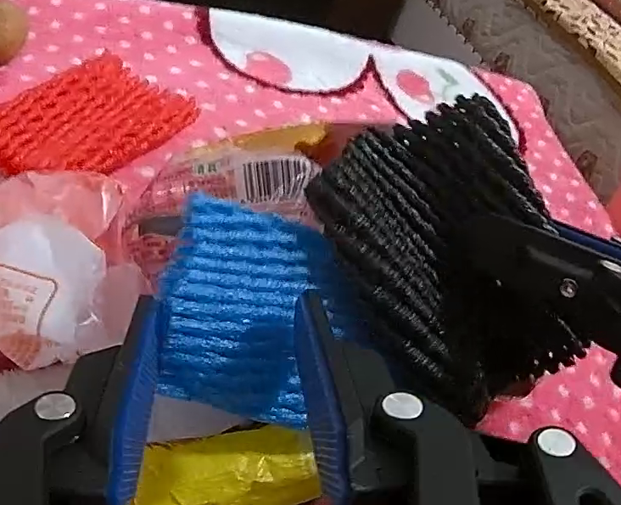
Who's farther from the camera here, the spot at pixel (495, 132) or the yellow wrapper at (226, 481)?
a. the spot at pixel (495, 132)
b. the yellow wrapper at (226, 481)
a. the spot at pixel (495, 132)
Depth check: is the spot at pixel (360, 490) in front of the spot at pixel (3, 412) from the camera's point of view?
a. Yes
b. No
a. Yes
How far from the white-and-orange wrapper at (31, 286) is the yellow wrapper at (226, 481)?
a. 74 mm
b. 747 mm
c. 346 mm
d. 160 mm
a. 74 mm
What's the z-distance of the white-and-orange wrapper at (31, 286) from the camera?
a. 127 mm
b. 263 mm
c. 546 mm
d. 61 mm
a. 127 mm
what's the real distance the spot at pixel (372, 401) to the spot at pixel (3, 412)
a. 77 mm
b. 115 mm
b. 115 mm
Checking: how far is the spot at pixel (132, 260) from my camera right now?
a. 158 mm
b. 82 mm
a. 158 mm
